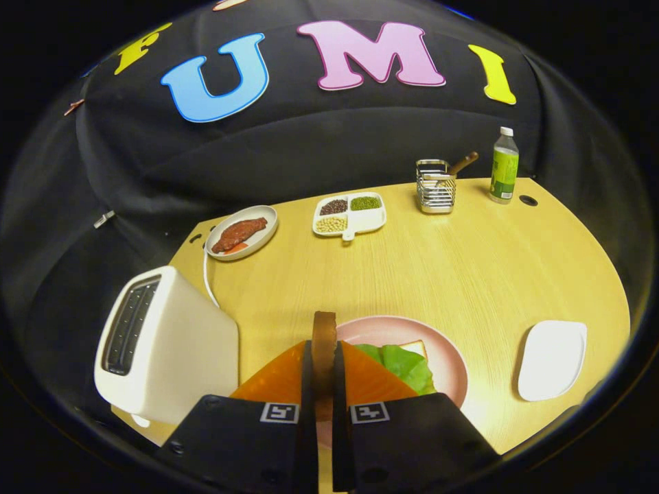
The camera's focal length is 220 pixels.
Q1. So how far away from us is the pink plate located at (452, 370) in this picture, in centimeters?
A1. It's 19.0 centimeters away.

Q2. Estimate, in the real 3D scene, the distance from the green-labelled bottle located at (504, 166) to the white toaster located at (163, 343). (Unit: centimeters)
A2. It's about 63.1 centimeters.

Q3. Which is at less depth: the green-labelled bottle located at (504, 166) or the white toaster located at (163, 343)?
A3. Going with the white toaster.

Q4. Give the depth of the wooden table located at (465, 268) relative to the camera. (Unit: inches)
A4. Its depth is about 12.3 inches.

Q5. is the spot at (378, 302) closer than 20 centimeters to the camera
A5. No

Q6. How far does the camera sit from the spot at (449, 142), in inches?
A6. It's about 19.8 inches away.

